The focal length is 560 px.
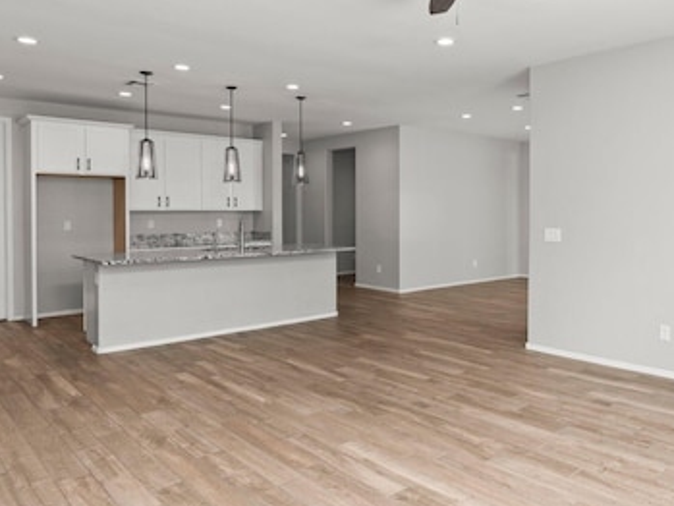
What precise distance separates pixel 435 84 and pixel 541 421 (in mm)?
3780

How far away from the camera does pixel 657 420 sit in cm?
337

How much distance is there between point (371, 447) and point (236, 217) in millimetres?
6222

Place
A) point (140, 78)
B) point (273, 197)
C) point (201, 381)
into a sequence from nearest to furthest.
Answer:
point (201, 381) < point (140, 78) < point (273, 197)

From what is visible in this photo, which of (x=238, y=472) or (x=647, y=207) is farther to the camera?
(x=647, y=207)

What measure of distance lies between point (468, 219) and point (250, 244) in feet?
12.7

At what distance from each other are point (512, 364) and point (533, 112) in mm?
2324

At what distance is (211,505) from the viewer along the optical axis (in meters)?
2.70

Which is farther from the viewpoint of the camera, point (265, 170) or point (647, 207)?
point (265, 170)

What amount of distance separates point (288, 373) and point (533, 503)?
2.56m

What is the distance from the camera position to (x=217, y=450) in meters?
3.29

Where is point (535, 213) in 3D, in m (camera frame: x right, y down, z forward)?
(1.91, -0.38, 5.07)

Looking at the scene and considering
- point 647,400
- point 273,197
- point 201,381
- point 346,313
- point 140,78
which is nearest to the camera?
point 647,400

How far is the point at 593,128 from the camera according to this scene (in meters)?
4.53

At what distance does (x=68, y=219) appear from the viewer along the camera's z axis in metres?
7.65

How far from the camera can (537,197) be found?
198 inches

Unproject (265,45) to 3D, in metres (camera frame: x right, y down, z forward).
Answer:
(-0.57, -1.72, 4.64)

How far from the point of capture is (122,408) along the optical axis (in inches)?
160

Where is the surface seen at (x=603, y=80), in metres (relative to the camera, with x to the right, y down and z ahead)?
(2.29, -1.48, 4.42)

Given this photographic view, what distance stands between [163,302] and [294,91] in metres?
2.68

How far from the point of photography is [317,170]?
415 inches

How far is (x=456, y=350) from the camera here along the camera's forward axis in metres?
5.29

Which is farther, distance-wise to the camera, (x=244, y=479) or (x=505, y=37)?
(x=505, y=37)
